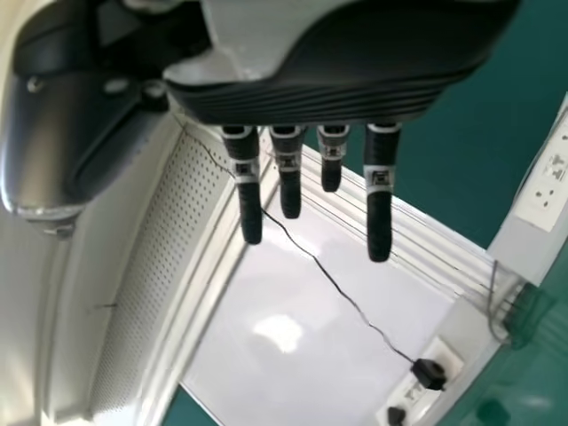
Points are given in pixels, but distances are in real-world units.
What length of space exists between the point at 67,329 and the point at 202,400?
1.599 feet

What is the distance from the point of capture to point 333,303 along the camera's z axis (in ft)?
2.291

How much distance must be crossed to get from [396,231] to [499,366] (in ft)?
1.045

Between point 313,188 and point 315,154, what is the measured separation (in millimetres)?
75

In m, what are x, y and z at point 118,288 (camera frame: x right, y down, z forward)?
(-0.603, 0.248, 0.989)

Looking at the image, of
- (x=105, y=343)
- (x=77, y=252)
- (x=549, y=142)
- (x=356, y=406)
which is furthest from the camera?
(x=105, y=343)

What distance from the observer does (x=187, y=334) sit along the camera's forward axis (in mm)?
861

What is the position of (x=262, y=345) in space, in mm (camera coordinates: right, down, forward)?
(-97, 318, 765)

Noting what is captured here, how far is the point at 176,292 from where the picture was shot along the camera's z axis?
0.886 meters

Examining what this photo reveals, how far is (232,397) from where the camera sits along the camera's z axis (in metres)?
0.794

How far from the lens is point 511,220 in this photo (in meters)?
0.535

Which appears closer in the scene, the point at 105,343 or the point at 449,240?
the point at 449,240

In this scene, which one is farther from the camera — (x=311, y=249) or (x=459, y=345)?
(x=311, y=249)

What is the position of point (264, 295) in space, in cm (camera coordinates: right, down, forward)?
(-9.0, 19.3, 77.4)

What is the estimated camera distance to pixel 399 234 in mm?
652

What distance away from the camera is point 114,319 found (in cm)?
100.5

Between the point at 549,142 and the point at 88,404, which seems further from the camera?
the point at 88,404

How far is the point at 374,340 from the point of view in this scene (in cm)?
65.1

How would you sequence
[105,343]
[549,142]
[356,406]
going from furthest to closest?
[105,343], [356,406], [549,142]

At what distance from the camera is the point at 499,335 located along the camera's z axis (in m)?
0.470

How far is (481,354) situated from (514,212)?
25.6cm

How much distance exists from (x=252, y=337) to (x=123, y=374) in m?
0.590

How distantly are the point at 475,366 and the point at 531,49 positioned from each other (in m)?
0.594
